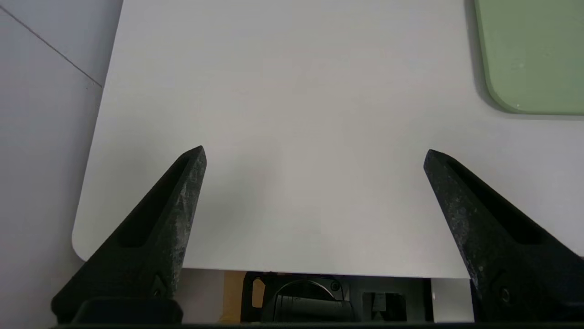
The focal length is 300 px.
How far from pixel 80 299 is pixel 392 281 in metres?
0.302

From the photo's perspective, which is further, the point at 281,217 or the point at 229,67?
the point at 229,67

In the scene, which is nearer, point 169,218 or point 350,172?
point 169,218

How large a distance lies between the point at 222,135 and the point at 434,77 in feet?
0.788

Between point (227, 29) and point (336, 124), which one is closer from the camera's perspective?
point (336, 124)

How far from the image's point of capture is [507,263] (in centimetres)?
7.4

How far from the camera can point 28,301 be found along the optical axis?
0.255m

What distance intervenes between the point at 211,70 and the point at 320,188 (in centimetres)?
18.0

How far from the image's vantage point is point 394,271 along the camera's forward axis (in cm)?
27.4

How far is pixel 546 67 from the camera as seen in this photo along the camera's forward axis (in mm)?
323

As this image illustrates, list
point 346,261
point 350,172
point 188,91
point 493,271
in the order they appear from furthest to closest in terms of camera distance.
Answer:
point 188,91, point 350,172, point 346,261, point 493,271

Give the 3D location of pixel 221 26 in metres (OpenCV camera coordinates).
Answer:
(-0.083, -0.164, 0.345)

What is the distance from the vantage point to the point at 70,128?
297 millimetres

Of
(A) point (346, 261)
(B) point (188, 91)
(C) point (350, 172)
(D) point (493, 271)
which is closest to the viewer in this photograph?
(D) point (493, 271)

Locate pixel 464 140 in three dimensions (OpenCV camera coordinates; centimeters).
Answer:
(18.0, -2.7, 30.4)

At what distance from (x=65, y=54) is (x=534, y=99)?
0.489 m

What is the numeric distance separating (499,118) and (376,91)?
0.436ft

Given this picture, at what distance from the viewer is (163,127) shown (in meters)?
0.313

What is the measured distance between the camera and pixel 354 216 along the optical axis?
0.287m

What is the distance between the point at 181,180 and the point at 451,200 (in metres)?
0.092

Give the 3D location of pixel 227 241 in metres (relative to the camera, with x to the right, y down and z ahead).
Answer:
(-0.061, 0.072, 0.282)

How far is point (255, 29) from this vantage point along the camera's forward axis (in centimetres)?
34.3

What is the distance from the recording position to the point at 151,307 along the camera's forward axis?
0.059 m
